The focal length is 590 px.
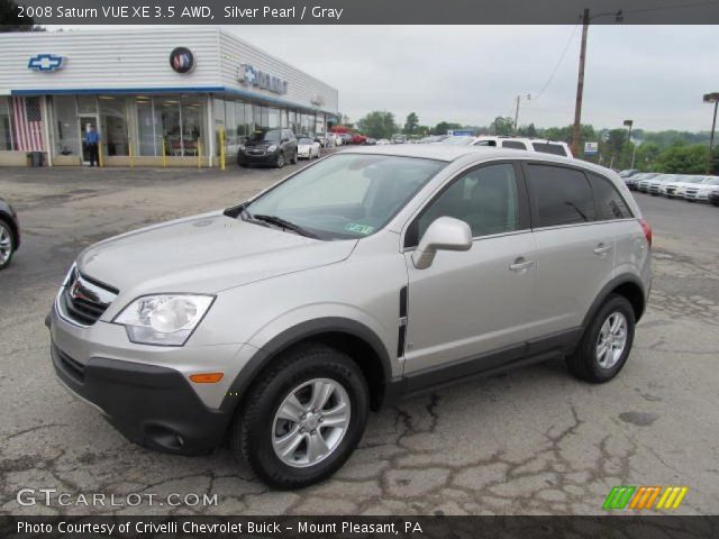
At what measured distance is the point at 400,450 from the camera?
3.47 meters

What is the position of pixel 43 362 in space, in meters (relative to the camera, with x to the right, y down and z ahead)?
(-2.40, 0.70, 4.45)

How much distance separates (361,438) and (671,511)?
1653mm

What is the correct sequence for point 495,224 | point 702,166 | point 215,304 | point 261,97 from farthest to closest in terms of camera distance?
point 702,166 → point 261,97 → point 495,224 → point 215,304

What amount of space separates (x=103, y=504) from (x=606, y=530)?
245cm

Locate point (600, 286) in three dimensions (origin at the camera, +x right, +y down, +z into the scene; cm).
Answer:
(179, 13, 435)

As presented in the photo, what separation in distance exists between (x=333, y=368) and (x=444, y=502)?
890 mm

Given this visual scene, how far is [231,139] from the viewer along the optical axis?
98.4 ft

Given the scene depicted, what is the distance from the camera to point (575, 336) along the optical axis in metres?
4.28

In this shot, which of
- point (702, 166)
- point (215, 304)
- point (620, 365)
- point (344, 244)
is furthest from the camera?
point (702, 166)

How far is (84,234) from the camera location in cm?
1003

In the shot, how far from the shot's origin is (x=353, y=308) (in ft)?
9.84

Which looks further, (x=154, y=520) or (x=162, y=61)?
(x=162, y=61)

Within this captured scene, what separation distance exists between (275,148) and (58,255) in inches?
746

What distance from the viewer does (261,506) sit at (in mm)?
2883

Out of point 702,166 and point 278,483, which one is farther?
point 702,166

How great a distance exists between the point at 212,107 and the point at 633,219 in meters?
25.3

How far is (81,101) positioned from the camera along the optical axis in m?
27.6

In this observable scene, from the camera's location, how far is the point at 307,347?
9.58 feet

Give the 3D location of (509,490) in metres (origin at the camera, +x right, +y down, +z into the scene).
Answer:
(0.80, 1.18, 3.12)

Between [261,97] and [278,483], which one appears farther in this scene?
[261,97]

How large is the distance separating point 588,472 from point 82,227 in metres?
9.93

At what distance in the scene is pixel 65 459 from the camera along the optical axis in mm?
3195
